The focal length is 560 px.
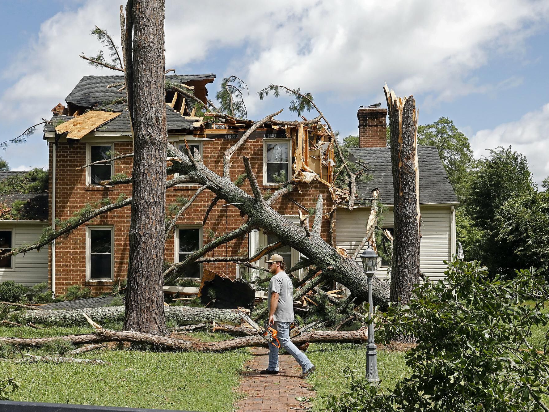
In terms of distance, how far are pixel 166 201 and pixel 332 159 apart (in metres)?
5.29

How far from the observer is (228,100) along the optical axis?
19178 millimetres

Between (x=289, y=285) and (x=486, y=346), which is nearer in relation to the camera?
(x=486, y=346)

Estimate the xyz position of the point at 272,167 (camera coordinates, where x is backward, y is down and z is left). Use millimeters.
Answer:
(-17346, -1186, 75)

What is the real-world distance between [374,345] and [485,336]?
3.63 meters

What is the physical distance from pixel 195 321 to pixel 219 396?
18.6 feet

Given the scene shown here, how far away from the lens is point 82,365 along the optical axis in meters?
7.61

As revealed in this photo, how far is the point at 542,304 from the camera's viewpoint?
11.5 feet

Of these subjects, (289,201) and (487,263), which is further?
(487,263)

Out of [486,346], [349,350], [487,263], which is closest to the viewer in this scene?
[486,346]

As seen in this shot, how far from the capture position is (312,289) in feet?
39.8

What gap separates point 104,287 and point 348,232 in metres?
7.74

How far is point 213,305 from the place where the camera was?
14.7 m

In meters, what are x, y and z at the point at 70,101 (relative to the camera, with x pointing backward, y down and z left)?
(-18.54, -3.45, 6.71)

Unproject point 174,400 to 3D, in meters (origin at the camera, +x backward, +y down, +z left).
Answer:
(-5.82, 2.01, 1.04)

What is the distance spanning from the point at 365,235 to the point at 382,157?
4373 mm

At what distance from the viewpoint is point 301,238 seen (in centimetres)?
1154

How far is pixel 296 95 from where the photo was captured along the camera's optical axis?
17.1 metres

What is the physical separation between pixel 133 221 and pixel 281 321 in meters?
3.84

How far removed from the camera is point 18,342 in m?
8.50

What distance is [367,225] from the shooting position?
1759 centimetres

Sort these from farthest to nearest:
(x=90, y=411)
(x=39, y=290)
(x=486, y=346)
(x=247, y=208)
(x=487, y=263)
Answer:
(x=487, y=263) > (x=39, y=290) > (x=247, y=208) > (x=486, y=346) > (x=90, y=411)

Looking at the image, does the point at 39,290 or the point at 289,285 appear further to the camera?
the point at 39,290
